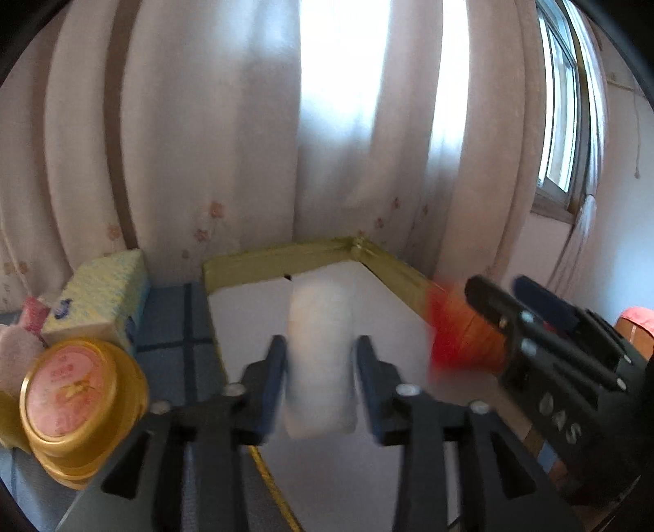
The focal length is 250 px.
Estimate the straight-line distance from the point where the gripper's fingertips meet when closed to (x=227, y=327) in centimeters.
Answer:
12.0

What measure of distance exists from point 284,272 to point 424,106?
0.280m

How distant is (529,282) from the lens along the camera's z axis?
0.122 metres

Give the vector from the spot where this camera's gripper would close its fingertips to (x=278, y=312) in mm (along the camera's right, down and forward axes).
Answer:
(-40, -3, 109)

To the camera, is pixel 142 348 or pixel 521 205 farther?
pixel 521 205

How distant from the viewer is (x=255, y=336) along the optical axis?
0.211 m

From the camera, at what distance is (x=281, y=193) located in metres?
0.263

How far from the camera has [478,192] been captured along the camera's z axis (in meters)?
0.244

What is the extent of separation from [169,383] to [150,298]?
0.420 ft

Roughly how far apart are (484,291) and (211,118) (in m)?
0.263

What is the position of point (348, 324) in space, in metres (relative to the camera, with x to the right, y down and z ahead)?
(0.012, 0.020, 0.109)

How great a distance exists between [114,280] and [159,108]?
0.168m

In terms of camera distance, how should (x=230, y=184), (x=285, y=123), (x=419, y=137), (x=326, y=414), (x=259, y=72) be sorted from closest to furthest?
(x=326, y=414) < (x=259, y=72) < (x=285, y=123) < (x=230, y=184) < (x=419, y=137)

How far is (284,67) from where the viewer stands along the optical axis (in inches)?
7.04

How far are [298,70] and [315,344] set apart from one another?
10.02 inches

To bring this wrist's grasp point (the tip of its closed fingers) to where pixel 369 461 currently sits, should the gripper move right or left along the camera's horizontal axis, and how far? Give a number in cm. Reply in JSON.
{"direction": "right", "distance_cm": 3.1}

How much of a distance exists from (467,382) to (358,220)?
0.789 ft

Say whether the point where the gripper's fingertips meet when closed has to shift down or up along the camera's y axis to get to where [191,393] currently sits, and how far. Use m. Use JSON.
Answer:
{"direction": "down", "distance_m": 0.051}

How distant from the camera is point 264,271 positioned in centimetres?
27.2

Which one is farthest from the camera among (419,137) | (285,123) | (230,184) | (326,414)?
(419,137)

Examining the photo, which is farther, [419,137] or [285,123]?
[419,137]

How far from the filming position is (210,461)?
4.6 cm

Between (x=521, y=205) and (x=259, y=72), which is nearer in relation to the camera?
(x=259, y=72)

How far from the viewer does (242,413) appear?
6.9cm

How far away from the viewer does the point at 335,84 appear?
0.216m

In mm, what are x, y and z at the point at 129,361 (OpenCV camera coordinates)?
(-128, 55, 125)

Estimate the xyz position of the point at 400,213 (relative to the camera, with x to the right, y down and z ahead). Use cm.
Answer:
(11.6, -9.6, 34.3)
